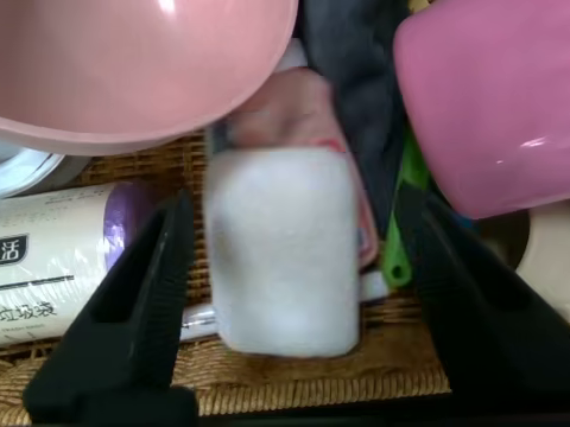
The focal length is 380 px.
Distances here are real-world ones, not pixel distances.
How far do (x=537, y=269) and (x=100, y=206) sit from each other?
0.172 metres

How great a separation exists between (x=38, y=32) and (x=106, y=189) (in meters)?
0.070

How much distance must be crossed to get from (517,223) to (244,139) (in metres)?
0.119

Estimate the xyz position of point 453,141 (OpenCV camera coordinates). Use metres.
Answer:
(0.052, -0.022, 0.121)

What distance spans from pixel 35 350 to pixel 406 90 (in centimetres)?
21.6

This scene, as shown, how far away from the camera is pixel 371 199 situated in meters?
0.186

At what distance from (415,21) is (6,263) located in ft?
0.546

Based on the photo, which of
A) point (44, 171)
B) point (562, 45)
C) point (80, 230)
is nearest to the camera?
point (562, 45)

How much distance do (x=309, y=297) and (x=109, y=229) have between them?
0.263ft

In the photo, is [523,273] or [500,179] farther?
[523,273]

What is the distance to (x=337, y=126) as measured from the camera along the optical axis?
17.1 cm

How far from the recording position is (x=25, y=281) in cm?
13.5

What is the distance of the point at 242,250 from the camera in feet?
0.494

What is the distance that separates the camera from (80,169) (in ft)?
0.625

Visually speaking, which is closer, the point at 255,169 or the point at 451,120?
the point at 451,120

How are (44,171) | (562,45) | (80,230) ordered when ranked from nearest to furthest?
1. (562,45)
2. (80,230)
3. (44,171)

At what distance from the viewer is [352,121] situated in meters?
0.173

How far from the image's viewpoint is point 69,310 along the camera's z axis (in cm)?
13.9

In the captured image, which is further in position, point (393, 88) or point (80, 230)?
point (393, 88)

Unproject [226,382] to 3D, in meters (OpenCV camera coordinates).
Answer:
(-0.025, 0.072, 0.162)

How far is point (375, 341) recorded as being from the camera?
0.190 metres

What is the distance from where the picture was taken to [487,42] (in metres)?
0.113

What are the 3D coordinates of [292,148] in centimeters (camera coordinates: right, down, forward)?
(0.3, -2.5, 14.8)
